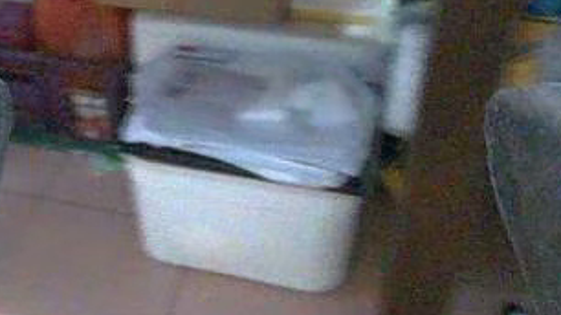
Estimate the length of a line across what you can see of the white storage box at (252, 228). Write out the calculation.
True span ~ 29.5 cm
Edge pixels: (137, 209), (352, 245)
Span in the image = sqrt((352 - 137)**2 + (245 - 209)**2) = 218 px
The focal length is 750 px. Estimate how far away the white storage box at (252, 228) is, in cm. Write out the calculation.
Distance = focal length * true span / span in the image = 750 * 29.5 / 218 = 101.5 cm
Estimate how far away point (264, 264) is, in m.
1.025
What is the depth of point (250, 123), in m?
0.946
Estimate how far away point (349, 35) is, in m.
1.058
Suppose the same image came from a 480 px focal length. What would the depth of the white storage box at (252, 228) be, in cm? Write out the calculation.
Distance = focal length * true span / span in the image = 480 * 29.5 / 218 = 65.0 cm
